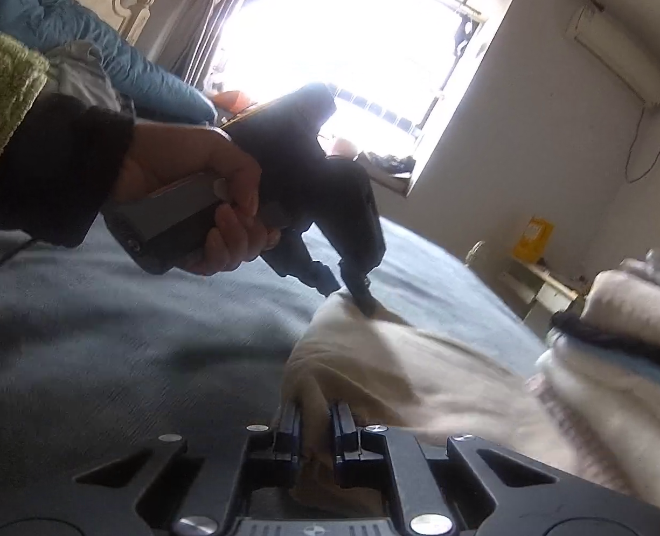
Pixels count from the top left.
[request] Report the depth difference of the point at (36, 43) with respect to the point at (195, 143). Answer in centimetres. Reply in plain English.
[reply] My estimate is 42.5 centimeters.
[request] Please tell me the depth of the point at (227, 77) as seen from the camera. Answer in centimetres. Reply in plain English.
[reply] Its depth is about 228.0 centimeters.
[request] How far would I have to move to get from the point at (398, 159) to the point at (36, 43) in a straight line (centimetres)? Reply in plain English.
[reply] ~228.0 centimeters
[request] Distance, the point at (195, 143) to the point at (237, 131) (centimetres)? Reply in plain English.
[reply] It's about 3.4 centimeters.
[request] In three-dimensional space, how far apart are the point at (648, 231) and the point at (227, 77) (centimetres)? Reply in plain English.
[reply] Roughly 259.4 centimeters in a straight line.
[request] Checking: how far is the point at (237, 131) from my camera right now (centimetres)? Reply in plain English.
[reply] Estimated at 22.7 centimeters.
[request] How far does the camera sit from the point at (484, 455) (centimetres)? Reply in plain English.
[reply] 7.6 centimeters, roughly.
